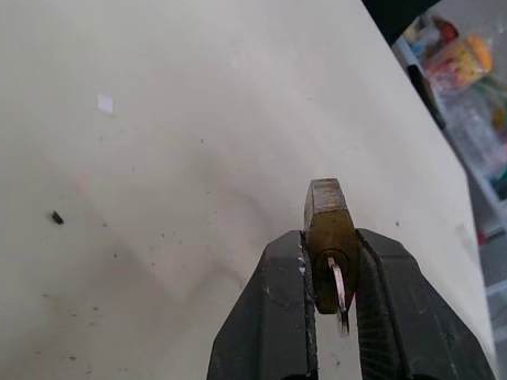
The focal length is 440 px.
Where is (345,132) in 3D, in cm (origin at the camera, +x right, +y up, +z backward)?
(6.2, 3.8, -28.9)

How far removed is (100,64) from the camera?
142 mm

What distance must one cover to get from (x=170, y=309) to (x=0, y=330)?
0.04m

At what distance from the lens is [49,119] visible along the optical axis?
11.6cm

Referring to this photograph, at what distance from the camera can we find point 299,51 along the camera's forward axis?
0.974 ft

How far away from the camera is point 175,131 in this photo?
152mm

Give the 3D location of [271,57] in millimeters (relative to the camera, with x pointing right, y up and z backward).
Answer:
(11, 76, -252)

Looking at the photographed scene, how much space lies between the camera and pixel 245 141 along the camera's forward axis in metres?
0.18

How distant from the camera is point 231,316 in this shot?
71 mm

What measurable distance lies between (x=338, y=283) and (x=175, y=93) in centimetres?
10.4

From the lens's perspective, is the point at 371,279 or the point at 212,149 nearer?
the point at 371,279

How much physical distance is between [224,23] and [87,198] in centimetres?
14.6

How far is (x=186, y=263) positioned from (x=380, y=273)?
65mm

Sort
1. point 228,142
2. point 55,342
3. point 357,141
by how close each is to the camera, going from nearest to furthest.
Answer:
1. point 55,342
2. point 228,142
3. point 357,141

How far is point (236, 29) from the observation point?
0.768 ft

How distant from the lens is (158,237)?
0.12 m

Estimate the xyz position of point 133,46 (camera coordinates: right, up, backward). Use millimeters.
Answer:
(-42, 51, -160)

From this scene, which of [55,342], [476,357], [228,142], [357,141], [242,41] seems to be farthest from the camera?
[357,141]

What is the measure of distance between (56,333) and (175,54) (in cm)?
12.0

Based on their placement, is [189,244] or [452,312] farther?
[189,244]

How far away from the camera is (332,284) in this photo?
92 millimetres

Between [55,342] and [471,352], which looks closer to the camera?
[471,352]

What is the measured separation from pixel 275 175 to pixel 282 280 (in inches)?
4.60
